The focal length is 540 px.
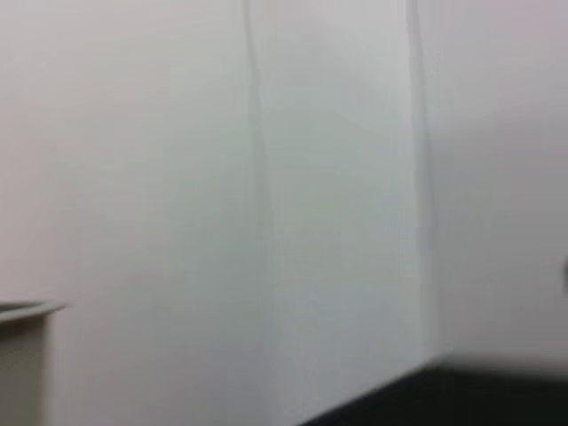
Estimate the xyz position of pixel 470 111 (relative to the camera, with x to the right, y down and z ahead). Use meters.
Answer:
(0.305, -0.166, 0.865)

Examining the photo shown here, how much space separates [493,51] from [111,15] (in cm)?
60.4

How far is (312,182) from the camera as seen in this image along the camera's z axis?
698 mm

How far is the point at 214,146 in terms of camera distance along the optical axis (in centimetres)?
57.5

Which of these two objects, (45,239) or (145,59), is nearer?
(45,239)

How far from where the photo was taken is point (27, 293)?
42.1 centimetres

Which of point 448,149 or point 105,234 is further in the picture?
point 448,149

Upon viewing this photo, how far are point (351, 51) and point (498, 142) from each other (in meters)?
0.27

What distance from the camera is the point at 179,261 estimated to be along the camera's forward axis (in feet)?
1.73

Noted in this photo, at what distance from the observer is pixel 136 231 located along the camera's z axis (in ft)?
1.62

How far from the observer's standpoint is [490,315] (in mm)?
831

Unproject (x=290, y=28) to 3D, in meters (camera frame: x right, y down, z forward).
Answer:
(0.015, -0.239, 0.693)

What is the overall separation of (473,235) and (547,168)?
144 mm

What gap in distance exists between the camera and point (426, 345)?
0.87 meters

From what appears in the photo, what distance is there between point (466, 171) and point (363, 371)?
35.7cm

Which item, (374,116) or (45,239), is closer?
(45,239)

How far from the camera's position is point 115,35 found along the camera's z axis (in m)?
0.50

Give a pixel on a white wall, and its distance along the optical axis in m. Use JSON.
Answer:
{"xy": [267, 177], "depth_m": 0.634}
